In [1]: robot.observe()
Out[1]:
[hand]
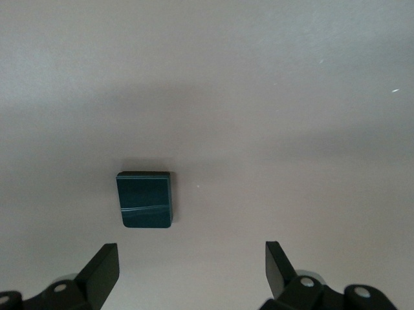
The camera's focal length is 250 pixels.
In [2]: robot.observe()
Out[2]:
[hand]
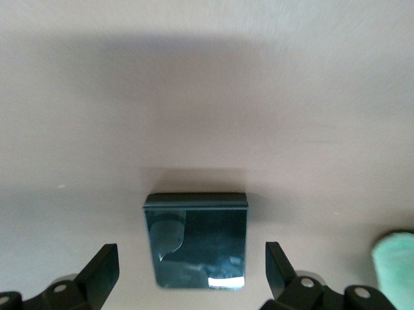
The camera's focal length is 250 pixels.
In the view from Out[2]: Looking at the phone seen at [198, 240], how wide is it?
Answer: Around 0.065 m, I'd say.
